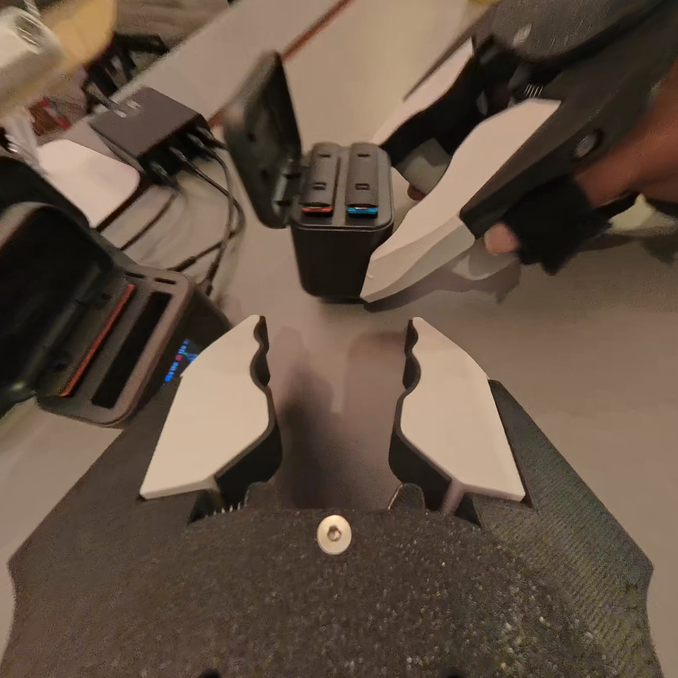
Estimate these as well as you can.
<question>Distance of the spot at 33,485 from the lens? Reply in plain English.</question>
<answer>In this image, the depth of the spot at 33,485 is roughly 16.0 centimetres.</answer>
<question>Guess how far the spot at 45,505 is from the lens. Reply in plain English.</question>
<answer>The spot at 45,505 sits 15.5 centimetres from the camera.</answer>
<question>How far is the spot at 242,488 from where the picture was taken? Reply in plain English.</question>
<answer>The spot at 242,488 appears at a camera distance of 6.7 centimetres.</answer>
<question>Where along the depth axis is the spot at 266,577, counting from the camera? Reply in plain English.</question>
<answer>The camera sees the spot at 266,577 at a depth of 4.4 centimetres.</answer>
<question>If I drew a straight line from the spot at 95,301 to the spot at 18,393, how long would it be? Reply in plain English.</question>
<answer>Measured in 3D, the distance from the spot at 95,301 to the spot at 18,393 is 4.8 centimetres.</answer>
<question>does the spot at 264,43 sit further than 20 centimetres away from the lens</question>
<answer>Yes</answer>
<question>what is distance between the spot at 242,488 and the spot at 266,577
Reply in plain English.</question>
<answer>The distance separating the spot at 242,488 and the spot at 266,577 is roughly 2.6 centimetres.</answer>
